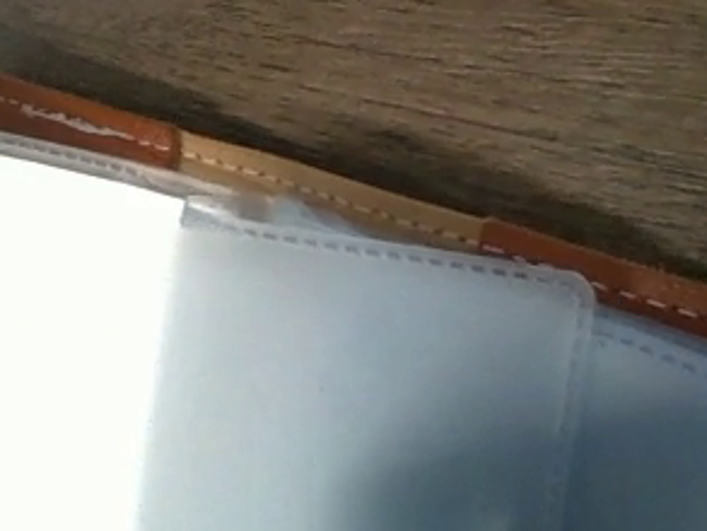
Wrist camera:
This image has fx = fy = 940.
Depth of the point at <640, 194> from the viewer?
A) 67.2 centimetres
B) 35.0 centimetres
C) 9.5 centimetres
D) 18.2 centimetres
C
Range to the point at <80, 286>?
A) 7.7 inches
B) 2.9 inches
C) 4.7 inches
C
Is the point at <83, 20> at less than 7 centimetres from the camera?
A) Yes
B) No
B
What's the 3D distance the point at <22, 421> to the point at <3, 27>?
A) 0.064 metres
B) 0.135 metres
A
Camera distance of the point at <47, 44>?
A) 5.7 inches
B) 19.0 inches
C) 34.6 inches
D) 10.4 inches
A
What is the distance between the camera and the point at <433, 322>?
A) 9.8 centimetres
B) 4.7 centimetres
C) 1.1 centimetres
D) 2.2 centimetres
A
